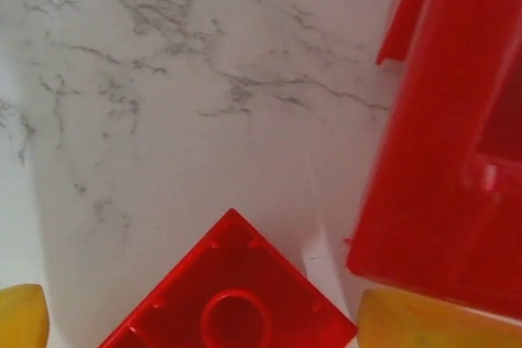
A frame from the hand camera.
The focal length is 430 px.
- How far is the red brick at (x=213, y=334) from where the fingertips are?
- 0.5 in
